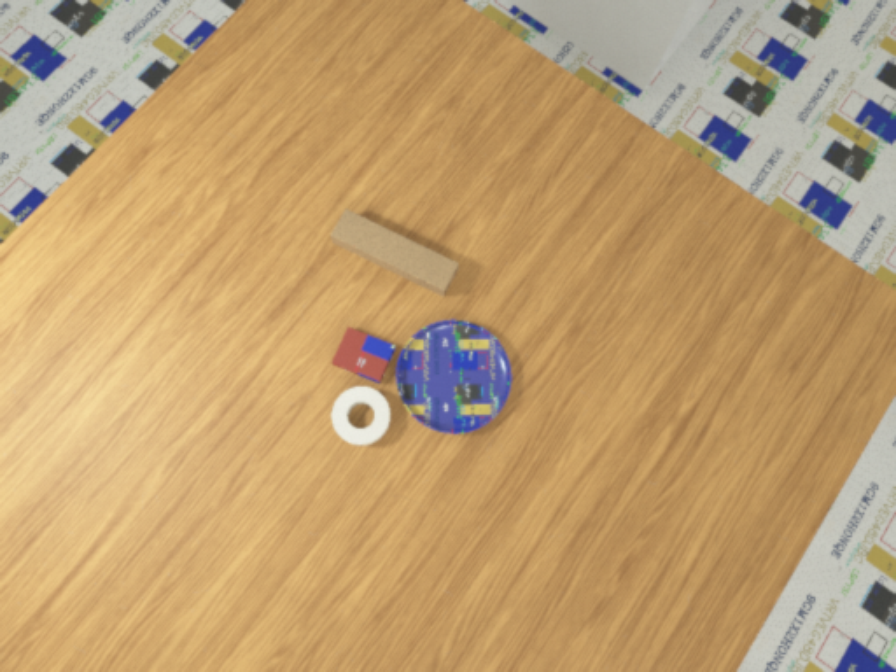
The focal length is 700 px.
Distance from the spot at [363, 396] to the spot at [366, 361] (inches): 1.7 inches
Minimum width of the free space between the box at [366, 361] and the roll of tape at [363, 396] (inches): 0.4 inches
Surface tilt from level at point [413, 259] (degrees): 0°
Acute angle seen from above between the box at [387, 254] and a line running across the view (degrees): 26°
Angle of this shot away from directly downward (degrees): 14°
